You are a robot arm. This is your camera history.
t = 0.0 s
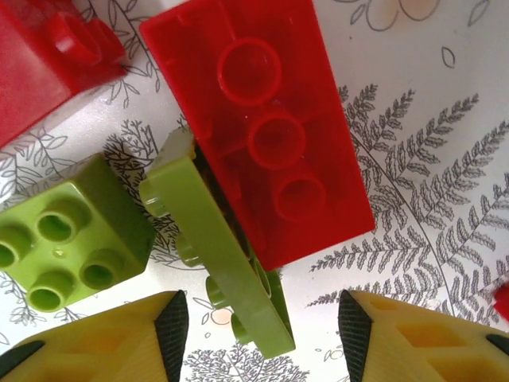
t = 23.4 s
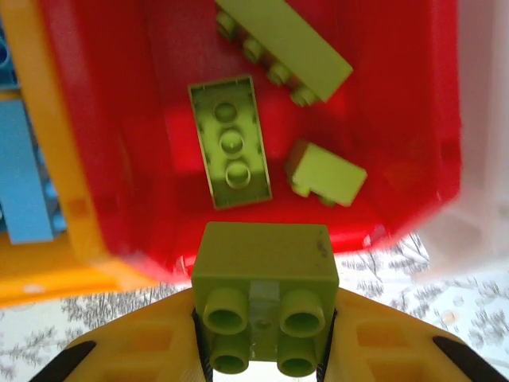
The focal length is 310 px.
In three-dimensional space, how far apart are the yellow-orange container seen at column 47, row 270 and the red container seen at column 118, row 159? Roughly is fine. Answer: about 7 centimetres
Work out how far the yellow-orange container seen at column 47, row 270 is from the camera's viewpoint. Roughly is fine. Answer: about 14 centimetres
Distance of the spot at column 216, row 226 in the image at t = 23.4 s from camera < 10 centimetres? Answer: yes
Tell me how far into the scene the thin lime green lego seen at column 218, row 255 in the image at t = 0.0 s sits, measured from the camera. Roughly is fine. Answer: about 7 centimetres
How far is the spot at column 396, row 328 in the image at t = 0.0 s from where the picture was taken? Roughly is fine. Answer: about 7 centimetres
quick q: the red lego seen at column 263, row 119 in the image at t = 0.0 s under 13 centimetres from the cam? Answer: yes
